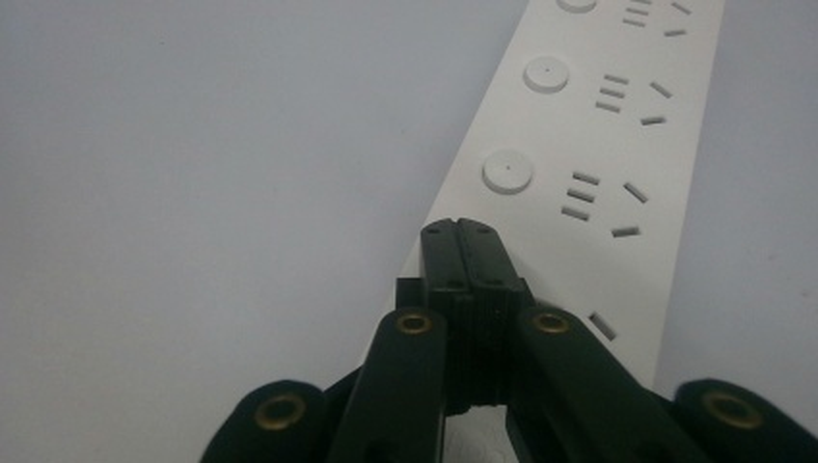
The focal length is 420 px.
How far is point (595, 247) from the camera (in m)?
0.110
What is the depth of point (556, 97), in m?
0.133
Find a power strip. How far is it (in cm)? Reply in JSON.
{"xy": [572, 170], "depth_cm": 12.1}
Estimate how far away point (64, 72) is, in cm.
19.9
